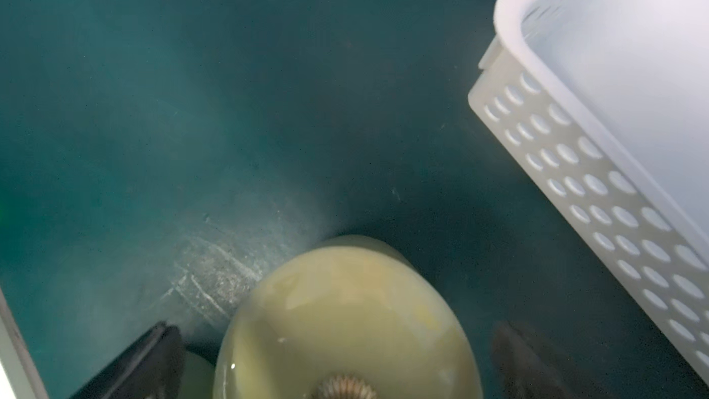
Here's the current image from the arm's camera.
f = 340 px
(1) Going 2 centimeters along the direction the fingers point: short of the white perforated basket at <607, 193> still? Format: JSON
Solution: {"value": true}
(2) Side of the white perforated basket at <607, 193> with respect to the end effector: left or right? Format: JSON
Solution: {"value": "right"}
